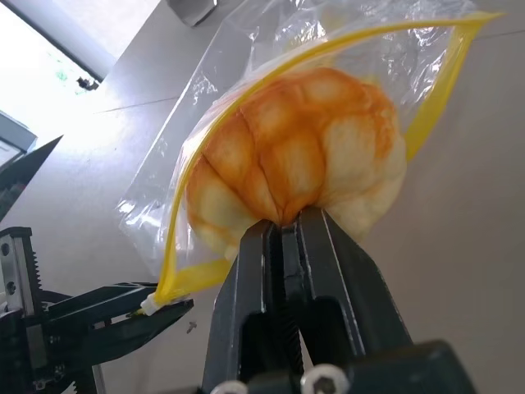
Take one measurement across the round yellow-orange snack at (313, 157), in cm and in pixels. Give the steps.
Actual size ≈ 6.6 cm
Endpoints: (190, 176), (403, 144)
Size in the image = √((403 - 190)² + (176 - 144)²) = 215 px
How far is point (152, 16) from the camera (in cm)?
73.0
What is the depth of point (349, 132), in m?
0.087
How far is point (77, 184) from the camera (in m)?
0.480
